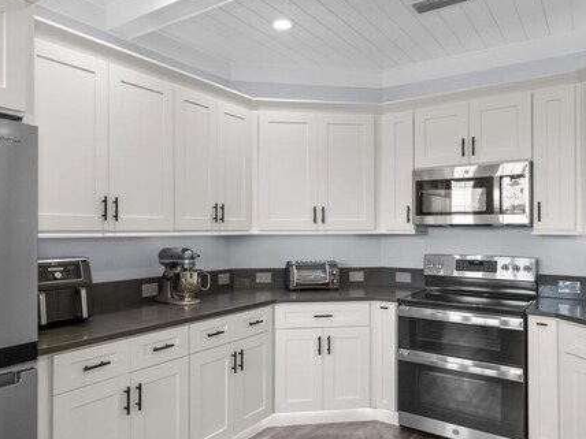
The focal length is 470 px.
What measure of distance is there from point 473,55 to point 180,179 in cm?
250

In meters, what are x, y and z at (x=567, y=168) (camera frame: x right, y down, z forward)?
(1.79, -0.33, 3.18)

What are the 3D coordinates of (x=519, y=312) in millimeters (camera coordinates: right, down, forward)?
(1396, 578, 2971)

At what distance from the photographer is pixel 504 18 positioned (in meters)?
3.19

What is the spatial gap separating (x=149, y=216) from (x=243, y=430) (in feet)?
5.00

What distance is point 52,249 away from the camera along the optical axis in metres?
2.58

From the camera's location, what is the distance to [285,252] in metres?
4.02

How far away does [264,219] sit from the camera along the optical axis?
3.66 metres

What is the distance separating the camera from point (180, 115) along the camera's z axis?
9.78 ft

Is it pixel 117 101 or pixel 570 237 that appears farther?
pixel 570 237

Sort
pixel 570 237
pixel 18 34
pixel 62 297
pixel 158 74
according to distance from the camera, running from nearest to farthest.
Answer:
pixel 18 34 → pixel 62 297 → pixel 158 74 → pixel 570 237

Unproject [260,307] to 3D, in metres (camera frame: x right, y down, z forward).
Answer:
(-0.22, 0.60, 3.21)

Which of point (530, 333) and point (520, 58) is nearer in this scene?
point (530, 333)

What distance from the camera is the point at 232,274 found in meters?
3.89

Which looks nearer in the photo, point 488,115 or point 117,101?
point 117,101

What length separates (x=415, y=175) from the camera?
3.70 metres

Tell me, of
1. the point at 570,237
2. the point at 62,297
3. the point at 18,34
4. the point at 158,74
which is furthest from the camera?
the point at 570,237

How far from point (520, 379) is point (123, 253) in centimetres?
261

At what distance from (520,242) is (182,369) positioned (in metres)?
2.61

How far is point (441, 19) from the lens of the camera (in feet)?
10.5

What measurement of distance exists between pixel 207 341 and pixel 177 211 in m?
0.83

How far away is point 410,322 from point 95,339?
212 centimetres

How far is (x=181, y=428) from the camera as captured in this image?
2.56 meters
